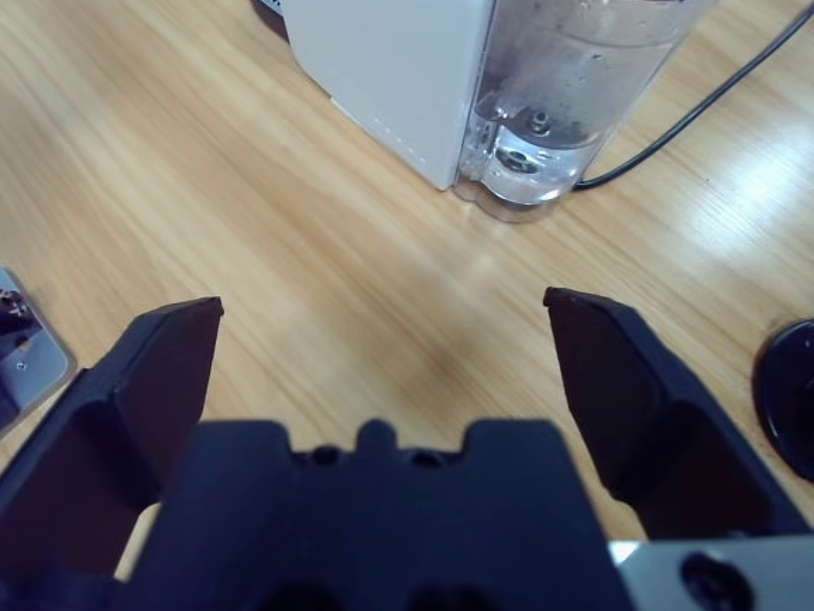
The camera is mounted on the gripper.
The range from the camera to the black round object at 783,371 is 0.256 m.
